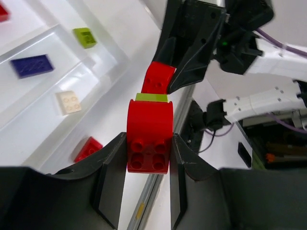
Operator: Can u tell how long the blue brick near column 32, row 65 is
Robot: Roughly 6.3cm.
Operator: Any idea how far the blue brick near column 32, row 65 is from the red rounded brick near column 148, row 136?
Robot: 32.3cm
